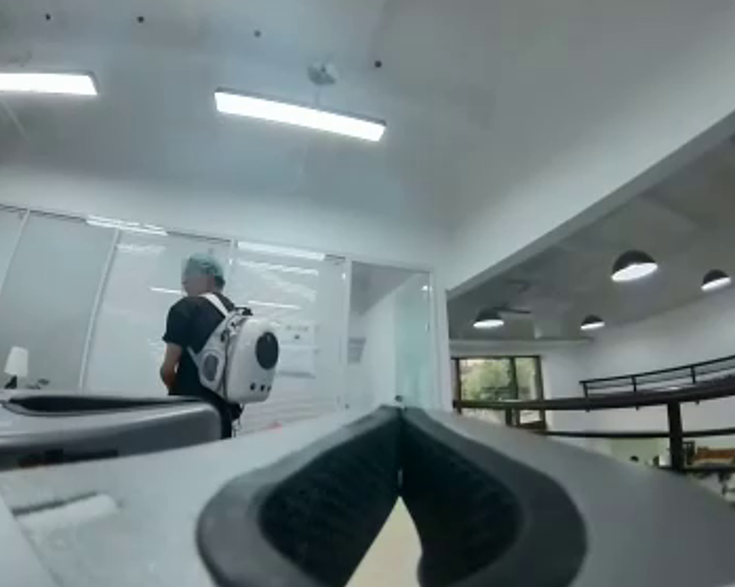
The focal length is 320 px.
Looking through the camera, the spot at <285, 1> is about 1.82 m away.
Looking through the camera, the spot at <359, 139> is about 3.11 m away.
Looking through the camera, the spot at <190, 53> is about 2.19 m away.
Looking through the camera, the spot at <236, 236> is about 2.93 m away.
